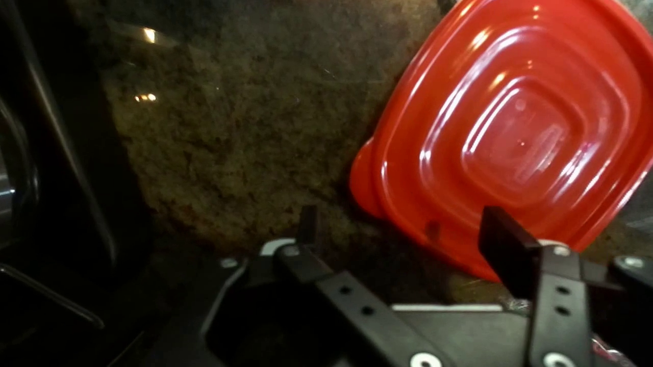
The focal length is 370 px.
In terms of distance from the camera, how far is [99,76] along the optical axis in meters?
0.216

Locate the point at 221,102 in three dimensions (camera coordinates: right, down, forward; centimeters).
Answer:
(-6.3, -4.8, 22.0)

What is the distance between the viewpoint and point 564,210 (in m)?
0.228

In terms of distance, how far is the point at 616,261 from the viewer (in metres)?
0.114

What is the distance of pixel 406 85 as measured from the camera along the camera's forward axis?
7.67 inches

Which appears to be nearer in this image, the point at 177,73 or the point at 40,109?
the point at 40,109

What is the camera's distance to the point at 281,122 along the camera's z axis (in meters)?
0.222

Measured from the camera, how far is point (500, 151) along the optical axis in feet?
0.712

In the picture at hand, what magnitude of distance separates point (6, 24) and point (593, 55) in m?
0.293

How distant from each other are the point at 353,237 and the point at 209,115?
0.115 meters

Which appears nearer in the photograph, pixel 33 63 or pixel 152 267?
pixel 33 63

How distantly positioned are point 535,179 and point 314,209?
14.6 cm

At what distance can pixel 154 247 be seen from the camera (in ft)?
0.785

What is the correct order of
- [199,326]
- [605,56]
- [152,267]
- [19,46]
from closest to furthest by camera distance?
1. [199,326]
2. [19,46]
3. [605,56]
4. [152,267]

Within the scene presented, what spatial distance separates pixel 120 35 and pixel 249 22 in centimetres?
7.4

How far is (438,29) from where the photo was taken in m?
0.193

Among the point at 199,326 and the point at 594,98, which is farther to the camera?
the point at 594,98

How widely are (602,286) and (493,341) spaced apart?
0.051 m

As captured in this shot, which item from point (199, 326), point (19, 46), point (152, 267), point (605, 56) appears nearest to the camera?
point (199, 326)

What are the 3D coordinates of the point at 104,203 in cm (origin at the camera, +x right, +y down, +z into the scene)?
(-11.9, 1.0, 19.9)

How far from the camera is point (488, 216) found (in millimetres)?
154

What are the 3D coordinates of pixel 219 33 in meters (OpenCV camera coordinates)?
(-0.062, -0.086, 0.211)
